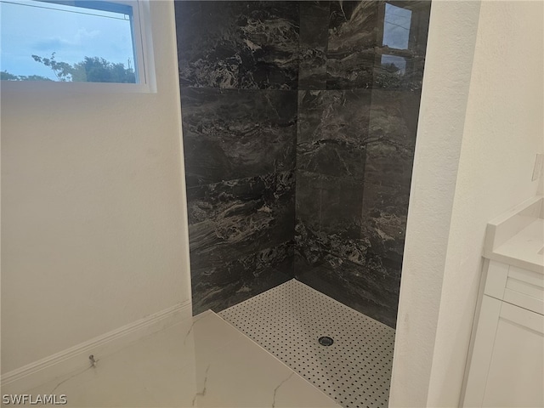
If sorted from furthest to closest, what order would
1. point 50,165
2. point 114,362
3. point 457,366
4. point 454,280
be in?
point 114,362
point 50,165
point 457,366
point 454,280

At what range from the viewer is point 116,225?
6.14 feet

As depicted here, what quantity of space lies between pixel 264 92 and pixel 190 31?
1.97 ft

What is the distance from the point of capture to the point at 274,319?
235 centimetres

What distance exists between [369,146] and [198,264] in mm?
1319

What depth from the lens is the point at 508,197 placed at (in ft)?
4.34

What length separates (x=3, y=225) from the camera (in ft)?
5.04

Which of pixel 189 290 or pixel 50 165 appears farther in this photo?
pixel 189 290

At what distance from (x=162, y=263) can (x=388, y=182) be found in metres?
1.45

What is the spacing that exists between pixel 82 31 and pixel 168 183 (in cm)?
85

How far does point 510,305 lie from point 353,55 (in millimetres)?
1605

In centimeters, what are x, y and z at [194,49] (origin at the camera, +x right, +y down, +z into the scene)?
(-44, -87, 196)

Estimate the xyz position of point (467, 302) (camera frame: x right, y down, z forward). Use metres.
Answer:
(0.67, 0.33, 1.19)

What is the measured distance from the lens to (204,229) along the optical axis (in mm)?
2234

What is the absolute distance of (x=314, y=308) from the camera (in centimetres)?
249

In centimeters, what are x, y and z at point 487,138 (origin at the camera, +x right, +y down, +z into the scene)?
(61, -19, 99)

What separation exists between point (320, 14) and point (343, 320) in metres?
2.04

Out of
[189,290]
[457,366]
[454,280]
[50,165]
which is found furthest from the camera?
[189,290]

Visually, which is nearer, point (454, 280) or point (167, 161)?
point (454, 280)

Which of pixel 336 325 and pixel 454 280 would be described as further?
pixel 336 325

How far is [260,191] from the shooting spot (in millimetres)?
2484

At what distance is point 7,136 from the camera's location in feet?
4.89

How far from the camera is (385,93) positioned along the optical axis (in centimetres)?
200
